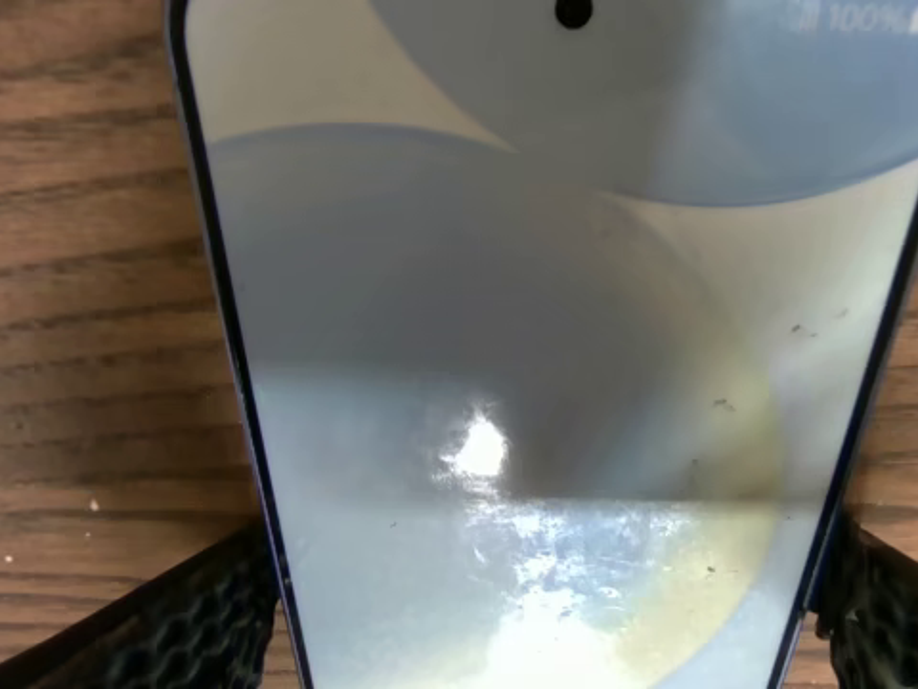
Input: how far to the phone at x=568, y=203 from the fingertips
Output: 58 mm
